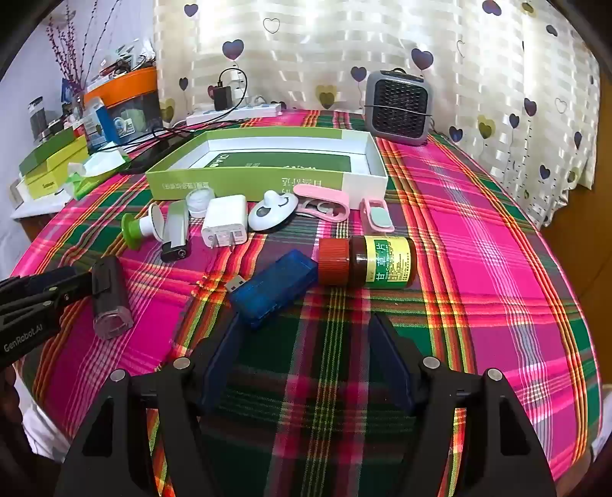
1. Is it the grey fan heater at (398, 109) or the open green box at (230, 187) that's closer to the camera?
The open green box.
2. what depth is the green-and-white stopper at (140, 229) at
153 millimeters.
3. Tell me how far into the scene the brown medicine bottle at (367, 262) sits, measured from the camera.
121 millimeters.
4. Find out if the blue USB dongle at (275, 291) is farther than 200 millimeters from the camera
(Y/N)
N.
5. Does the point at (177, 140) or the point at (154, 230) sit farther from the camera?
The point at (177, 140).
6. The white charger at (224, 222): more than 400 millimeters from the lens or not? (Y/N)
N.
